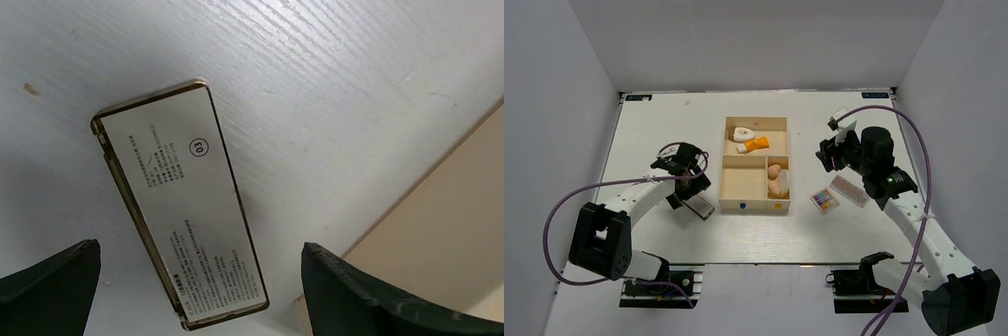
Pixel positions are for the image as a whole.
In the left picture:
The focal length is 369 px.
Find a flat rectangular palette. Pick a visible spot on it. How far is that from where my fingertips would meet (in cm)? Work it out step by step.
Where the fingertips would meet: pixel (198, 248), depth ≈ 14.9 cm
Flat rectangular palette: pixel (179, 218), depth ≈ 17.4 cm
Ahead = object depth - fingertip depth = 17.4 - 14.9 = 2.5 cm
Right of the fingertips ≈ -1.0 cm
Down from the fingertips ≈ -1.2 cm
Total distance = sqrt(ahead^2 + right^2 + down^2) = sqrt(2.5^2 + (-1.0)^2 + (-1.2)^2) = 2.9 cm
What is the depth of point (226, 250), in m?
0.19
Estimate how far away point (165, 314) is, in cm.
21.6
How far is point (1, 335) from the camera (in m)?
0.08
